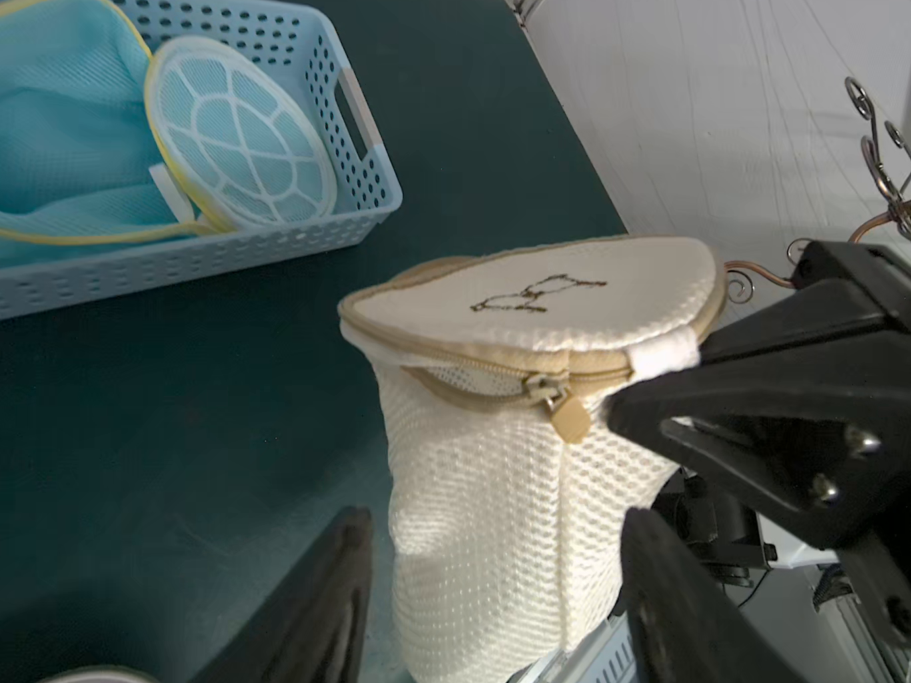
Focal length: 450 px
jaw tips to the laundry bag at [498, 342] forward along the tool axis ... 0.048 m
the laundry bag at [498, 342] alignment move from the gripper axis ... right: 0.000 m / up: 0.013 m
